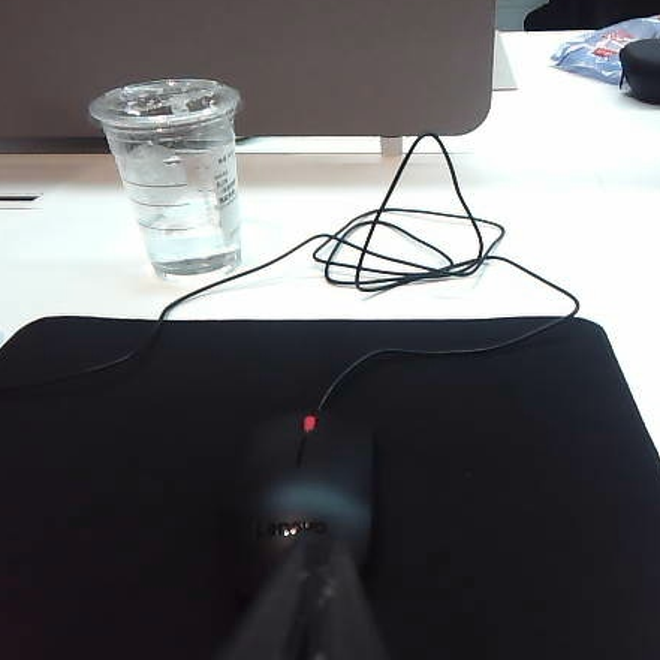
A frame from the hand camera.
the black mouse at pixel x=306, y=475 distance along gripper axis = 0.129 metres
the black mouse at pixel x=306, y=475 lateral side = left
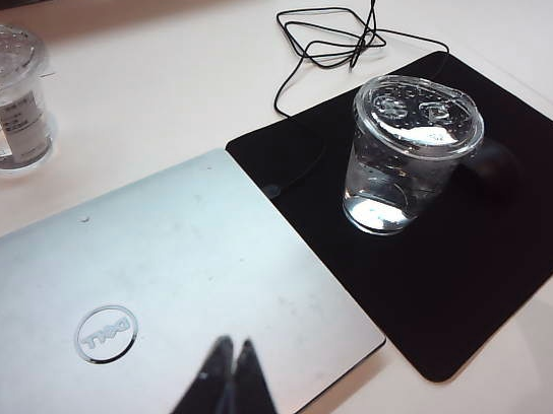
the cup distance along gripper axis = 0.226 metres
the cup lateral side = right
